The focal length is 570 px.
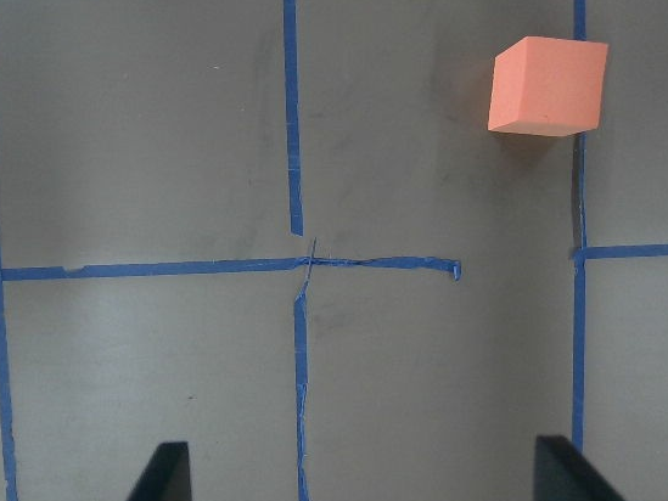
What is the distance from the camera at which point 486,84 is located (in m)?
0.457

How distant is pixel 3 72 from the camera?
42.7 cm

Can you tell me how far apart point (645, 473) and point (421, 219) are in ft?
0.977

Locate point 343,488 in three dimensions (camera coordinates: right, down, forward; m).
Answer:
(0.008, 0.201, 0.477)

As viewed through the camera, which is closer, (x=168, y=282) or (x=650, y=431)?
(x=168, y=282)

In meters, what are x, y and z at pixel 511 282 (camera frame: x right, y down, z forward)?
(0.147, 0.027, 0.472)

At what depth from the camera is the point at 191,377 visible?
0.459 metres

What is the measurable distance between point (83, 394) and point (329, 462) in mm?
210

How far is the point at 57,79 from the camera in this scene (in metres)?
0.431

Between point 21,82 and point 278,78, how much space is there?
0.199 meters

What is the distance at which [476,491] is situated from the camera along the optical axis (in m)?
0.486

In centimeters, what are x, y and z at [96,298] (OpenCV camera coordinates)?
(-19.0, 3.9, 44.8)

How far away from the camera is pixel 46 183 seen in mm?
437

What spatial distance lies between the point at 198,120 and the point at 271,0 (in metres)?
0.109

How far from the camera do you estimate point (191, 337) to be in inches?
17.96

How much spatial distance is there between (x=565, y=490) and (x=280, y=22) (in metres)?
0.399

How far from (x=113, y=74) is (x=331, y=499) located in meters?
0.388

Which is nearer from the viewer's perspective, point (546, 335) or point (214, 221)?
point (214, 221)

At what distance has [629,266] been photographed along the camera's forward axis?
18.85 inches

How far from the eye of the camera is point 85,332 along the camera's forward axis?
1.474ft

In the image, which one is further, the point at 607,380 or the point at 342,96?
the point at 607,380
